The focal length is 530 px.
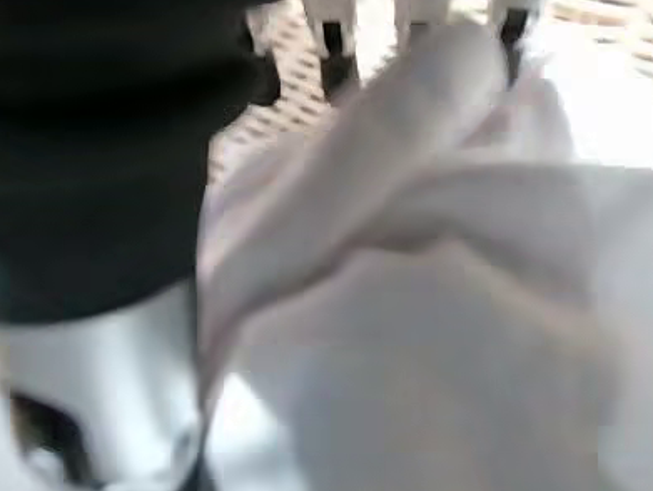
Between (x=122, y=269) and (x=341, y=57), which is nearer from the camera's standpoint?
(x=122, y=269)

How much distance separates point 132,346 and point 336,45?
0.110 meters

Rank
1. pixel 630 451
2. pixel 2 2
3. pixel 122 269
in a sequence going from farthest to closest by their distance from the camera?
pixel 630 451, pixel 122 269, pixel 2 2

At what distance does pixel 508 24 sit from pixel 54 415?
0.125 meters

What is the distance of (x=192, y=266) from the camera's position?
8.0cm

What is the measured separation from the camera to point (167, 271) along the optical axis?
0.075 metres

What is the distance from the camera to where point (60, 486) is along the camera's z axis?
87mm

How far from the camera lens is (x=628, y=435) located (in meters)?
0.120

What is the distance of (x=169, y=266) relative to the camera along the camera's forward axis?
75 mm

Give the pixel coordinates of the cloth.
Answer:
[518,363]

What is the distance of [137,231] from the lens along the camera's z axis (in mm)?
65

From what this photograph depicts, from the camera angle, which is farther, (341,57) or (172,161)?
(341,57)

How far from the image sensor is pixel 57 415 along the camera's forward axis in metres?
0.078

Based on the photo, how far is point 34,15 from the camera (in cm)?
4.7

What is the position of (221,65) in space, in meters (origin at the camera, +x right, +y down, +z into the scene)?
(-0.012, -0.021, 0.061)

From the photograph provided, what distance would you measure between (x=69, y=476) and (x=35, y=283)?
0.040 m

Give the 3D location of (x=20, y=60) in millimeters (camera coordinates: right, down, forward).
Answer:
(-27, -17, 49)

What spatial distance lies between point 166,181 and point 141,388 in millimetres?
35
